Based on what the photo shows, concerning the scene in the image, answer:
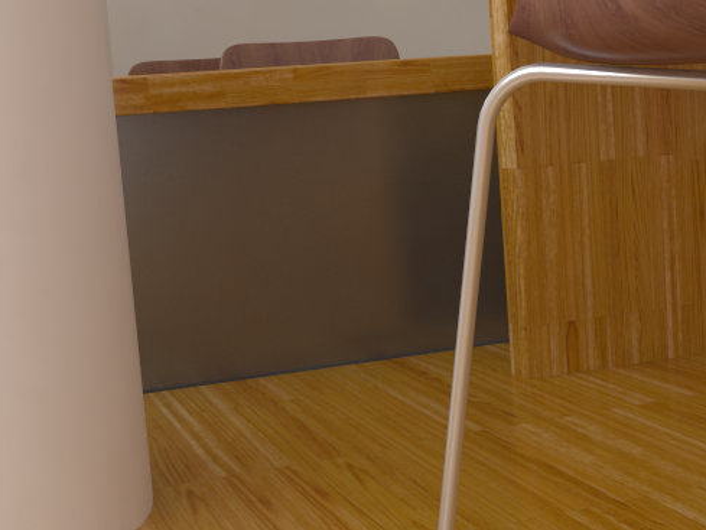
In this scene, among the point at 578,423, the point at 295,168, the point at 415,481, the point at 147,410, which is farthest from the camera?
the point at 295,168

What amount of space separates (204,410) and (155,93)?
1.36ft

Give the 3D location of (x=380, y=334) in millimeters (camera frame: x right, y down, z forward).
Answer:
(38, 97, 1783)

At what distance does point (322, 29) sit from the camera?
12936mm

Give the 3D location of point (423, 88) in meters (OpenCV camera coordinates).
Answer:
(0.10, -0.24, 1.76)

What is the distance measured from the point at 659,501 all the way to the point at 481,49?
12696mm

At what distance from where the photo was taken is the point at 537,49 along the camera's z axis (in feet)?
5.07

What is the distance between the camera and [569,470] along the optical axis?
3.91 feet

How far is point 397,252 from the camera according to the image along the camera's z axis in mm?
1780

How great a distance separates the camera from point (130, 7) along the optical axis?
1234 centimetres

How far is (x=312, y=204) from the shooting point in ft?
5.69

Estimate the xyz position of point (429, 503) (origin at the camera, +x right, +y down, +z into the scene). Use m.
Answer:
(0.07, 0.21, 1.13)

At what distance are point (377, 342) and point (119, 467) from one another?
73 centimetres

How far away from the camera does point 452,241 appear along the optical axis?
1.80m

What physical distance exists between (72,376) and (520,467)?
436mm

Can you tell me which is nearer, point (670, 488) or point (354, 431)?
point (670, 488)

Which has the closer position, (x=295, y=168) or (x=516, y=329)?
(x=516, y=329)

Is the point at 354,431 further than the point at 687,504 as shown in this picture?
Yes

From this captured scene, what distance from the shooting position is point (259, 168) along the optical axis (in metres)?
1.71

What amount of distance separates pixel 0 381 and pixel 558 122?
820mm

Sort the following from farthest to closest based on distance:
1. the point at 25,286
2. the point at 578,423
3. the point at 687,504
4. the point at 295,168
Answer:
1. the point at 295,168
2. the point at 578,423
3. the point at 687,504
4. the point at 25,286

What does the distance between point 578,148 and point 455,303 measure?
34 centimetres

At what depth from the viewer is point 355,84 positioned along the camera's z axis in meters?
1.73
